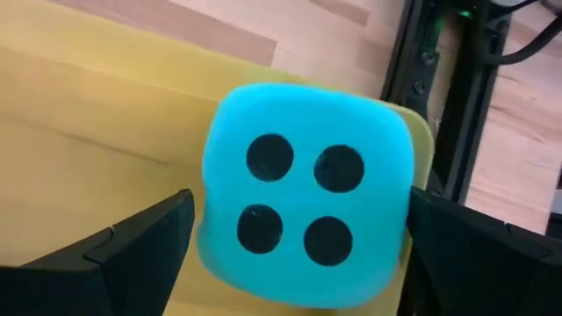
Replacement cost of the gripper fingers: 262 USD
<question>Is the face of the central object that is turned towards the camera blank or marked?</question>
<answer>Marked</answer>
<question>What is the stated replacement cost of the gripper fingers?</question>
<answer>262 USD</answer>
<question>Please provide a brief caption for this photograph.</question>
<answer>Teal die with four black dots</answer>
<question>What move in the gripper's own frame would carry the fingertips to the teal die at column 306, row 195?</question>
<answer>About 0.1 centimeters left, 0.5 centimeters up and 0.1 centimeters back.</answer>
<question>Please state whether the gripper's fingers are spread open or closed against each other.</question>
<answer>Spread open</answer>
